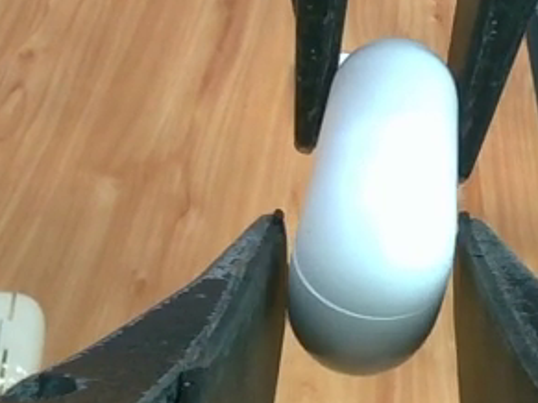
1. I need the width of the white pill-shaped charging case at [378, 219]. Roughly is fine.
2 cm
